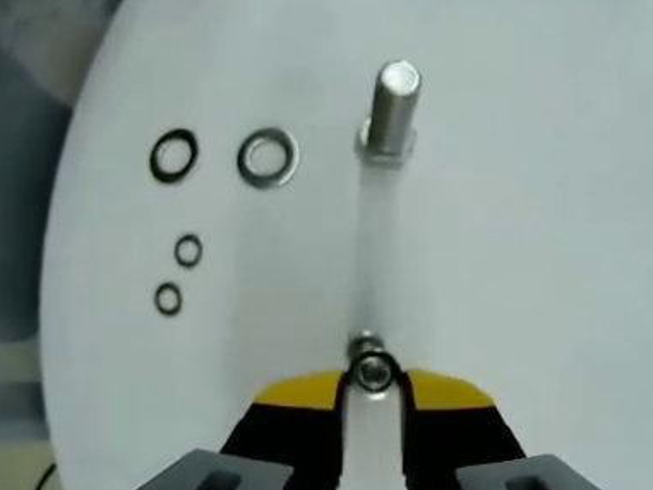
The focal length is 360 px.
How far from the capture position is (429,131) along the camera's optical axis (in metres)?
0.20

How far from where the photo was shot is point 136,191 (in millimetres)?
200

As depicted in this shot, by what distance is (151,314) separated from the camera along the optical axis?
19.0cm

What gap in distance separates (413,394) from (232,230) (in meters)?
0.13

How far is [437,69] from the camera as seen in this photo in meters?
0.20

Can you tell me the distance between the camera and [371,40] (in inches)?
8.09

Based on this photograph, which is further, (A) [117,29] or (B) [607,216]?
(A) [117,29]

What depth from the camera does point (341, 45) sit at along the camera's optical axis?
20.6cm

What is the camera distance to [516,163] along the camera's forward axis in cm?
18.9

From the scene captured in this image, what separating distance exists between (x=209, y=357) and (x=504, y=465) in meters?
0.16

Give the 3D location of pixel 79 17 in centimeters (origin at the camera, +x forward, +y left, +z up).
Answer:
(21.6, 22.4, 18.8)

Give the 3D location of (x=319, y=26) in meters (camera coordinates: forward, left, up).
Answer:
(0.209, 0.007, 0.143)

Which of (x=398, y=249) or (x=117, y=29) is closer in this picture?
(x=398, y=249)

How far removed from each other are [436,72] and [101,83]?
240 mm

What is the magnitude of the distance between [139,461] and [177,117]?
8.65 inches

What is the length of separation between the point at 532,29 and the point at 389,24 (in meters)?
0.11

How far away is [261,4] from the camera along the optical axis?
0.21 m

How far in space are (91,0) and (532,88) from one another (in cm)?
37.1

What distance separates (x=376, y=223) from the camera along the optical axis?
0.19 m

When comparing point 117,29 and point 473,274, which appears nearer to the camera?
point 473,274

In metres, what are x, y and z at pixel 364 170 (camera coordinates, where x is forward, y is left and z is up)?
(0.194, -0.020, 0.040)
